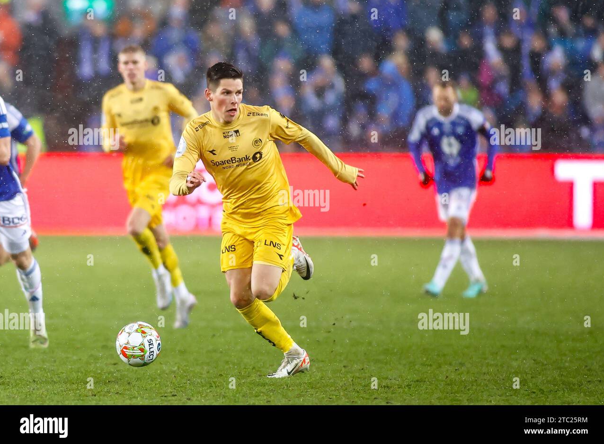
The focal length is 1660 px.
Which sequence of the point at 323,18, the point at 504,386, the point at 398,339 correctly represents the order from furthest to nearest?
the point at 323,18, the point at 398,339, the point at 504,386

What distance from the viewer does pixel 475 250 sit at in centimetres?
1854

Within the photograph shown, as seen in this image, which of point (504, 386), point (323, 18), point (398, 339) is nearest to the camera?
point (504, 386)

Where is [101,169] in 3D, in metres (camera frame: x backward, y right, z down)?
(-18.31, -2.21, -0.58)

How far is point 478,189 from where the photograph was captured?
18435 millimetres

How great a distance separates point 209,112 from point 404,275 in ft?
22.7

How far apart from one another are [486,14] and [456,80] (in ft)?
2.67

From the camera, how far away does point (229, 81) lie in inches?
383

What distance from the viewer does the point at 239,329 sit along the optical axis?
13.1 meters

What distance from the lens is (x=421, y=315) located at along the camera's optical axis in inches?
541

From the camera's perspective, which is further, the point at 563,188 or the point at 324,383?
the point at 563,188

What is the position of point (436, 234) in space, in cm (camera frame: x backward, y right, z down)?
(-1958, 159, 14)

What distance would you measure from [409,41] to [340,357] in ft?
24.3

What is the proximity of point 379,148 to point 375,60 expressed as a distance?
118 cm

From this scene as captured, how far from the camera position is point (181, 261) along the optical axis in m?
18.1

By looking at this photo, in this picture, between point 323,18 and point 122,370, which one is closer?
point 122,370

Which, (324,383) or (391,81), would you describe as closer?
(324,383)

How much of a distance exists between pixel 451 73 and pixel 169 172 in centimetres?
468

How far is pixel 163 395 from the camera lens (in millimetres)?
9392

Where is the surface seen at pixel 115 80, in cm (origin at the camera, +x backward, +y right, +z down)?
(-1565, -175, -133)

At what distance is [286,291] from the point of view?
15.7 m

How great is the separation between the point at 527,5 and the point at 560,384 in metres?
8.74

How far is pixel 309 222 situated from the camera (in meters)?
19.1
